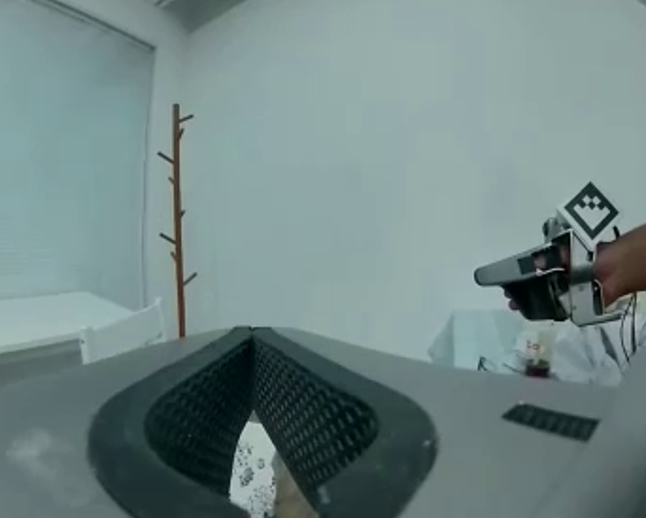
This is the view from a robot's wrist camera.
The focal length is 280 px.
how far away is the spot at pixel x=19, y=34 from the camera in this shot 0.54 meters
How far into the scene is the spot at pixel x=335, y=178, counting from the camera? 1.30 meters
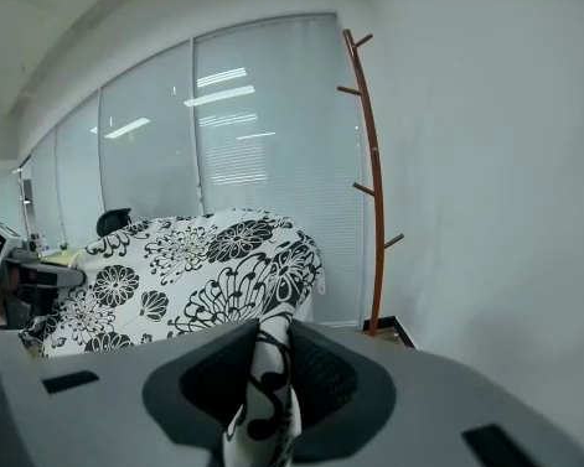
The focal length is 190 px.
how far away is the spot at pixel x=406, y=103 from the camera in this shot 0.73 meters
How far into the scene is the spot at pixel x=139, y=102, counting from the camera? 0.86 meters
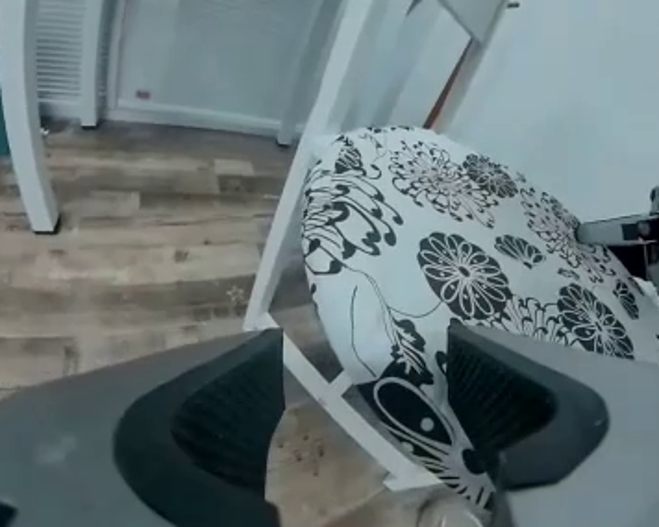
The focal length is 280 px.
how far away is the spot at pixel x=422, y=4 from the camera in this shot 0.80 meters
How far into the scene is the spot at pixel x=149, y=222, counting from the camera? 0.61 meters
